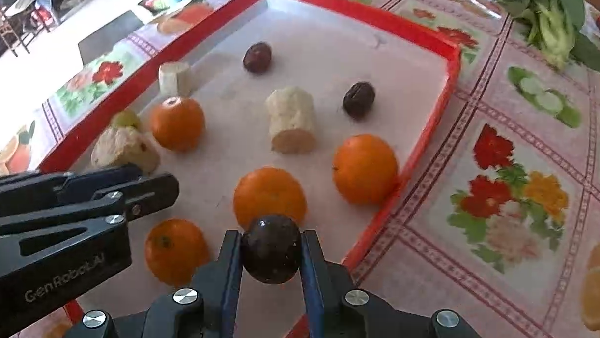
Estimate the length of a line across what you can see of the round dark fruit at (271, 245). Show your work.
True span: about 2.8 cm
Edge pixels: (271, 214), (271, 284)
Span in the image = 284 - 214 = 70 px
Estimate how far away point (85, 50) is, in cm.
89.9
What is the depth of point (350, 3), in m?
0.224
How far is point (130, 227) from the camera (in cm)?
17.2
